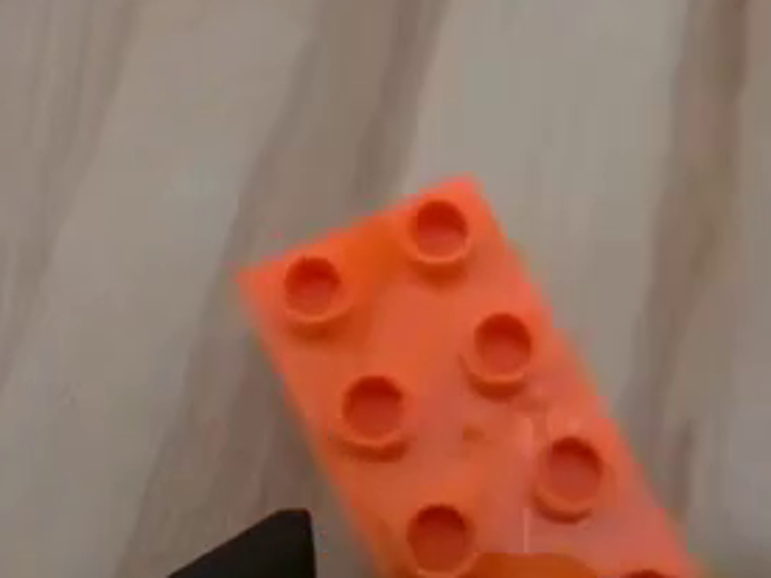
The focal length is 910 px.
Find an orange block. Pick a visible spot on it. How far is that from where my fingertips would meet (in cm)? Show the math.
Where the fingertips would meet: pixel (556, 542), depth: about 10.9 cm
Orange block: pixel (539, 576), depth: about 9.5 cm
Ahead = object depth - fingertip depth = 9.5 - 10.9 = -1.4 cm
Right of the fingertips: about -0.3 cm
Down from the fingertips: about 0.1 cm
Distance = sqrt(ahead^2 + right^2 + down^2) = sqrt((-1.4)^2 + (-0.3)^2 + 0.1^2) = 1.4 cm
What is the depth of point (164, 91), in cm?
13.4
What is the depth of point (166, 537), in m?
0.115
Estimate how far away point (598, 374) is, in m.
0.122
